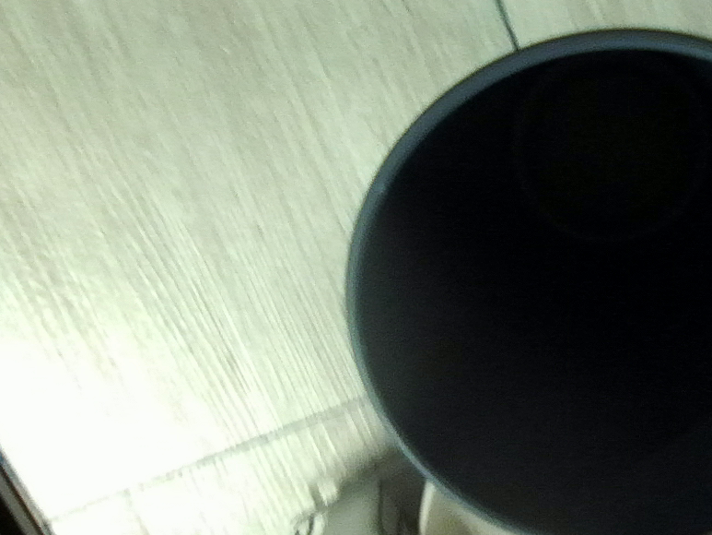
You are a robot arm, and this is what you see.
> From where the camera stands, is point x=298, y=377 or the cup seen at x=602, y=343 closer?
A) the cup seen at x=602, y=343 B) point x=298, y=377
A) the cup seen at x=602, y=343
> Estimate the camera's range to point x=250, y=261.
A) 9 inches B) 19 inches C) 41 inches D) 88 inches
B) 19 inches
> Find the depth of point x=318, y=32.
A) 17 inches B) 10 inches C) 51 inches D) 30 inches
A) 17 inches
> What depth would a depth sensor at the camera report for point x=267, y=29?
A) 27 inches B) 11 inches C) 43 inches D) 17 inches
D) 17 inches
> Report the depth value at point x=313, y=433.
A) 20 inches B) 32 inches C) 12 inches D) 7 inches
A) 20 inches
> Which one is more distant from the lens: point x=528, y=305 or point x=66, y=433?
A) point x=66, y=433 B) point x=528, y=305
A) point x=66, y=433
